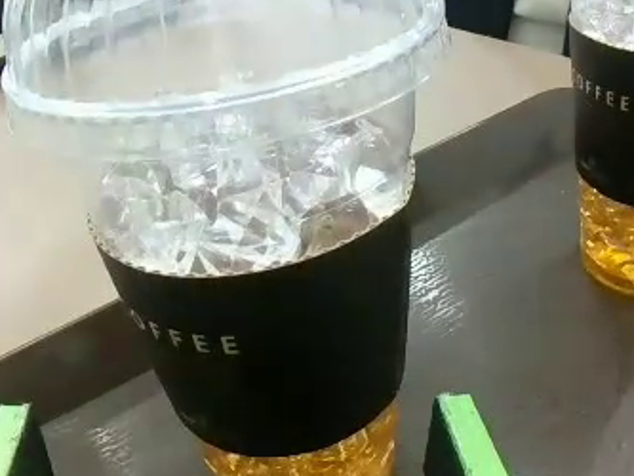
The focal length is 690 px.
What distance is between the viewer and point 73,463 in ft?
0.769

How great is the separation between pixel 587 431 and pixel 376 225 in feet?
0.439

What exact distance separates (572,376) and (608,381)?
1.4cm

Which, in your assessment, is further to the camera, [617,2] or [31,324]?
[31,324]

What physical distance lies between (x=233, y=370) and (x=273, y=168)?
0.160 ft

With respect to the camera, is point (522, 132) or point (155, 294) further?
point (522, 132)

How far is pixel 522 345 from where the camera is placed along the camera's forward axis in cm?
25.6

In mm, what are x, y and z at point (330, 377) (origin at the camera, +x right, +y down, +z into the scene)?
(3, 31, 150)

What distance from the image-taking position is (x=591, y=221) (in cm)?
26.8

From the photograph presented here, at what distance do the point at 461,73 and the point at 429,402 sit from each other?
317 mm

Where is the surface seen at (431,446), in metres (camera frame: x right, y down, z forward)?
(0.022, 0.041, 0.129)

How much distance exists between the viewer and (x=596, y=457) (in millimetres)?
207

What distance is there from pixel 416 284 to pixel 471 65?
267 mm

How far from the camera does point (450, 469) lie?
115mm

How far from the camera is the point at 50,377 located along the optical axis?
25.5 centimetres

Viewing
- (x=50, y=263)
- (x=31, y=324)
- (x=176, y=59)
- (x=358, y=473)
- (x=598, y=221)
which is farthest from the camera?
(x=50, y=263)

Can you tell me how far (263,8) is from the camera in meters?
0.107

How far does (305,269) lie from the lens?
0.129m

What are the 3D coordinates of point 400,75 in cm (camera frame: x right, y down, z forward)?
(1.4, -2.8, 11.6)

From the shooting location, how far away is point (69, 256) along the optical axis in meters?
0.361

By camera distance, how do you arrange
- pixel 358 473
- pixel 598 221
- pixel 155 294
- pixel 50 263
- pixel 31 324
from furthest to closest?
pixel 50 263
pixel 31 324
pixel 598 221
pixel 358 473
pixel 155 294

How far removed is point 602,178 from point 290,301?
0.526 feet

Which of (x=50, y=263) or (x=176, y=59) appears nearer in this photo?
(x=176, y=59)
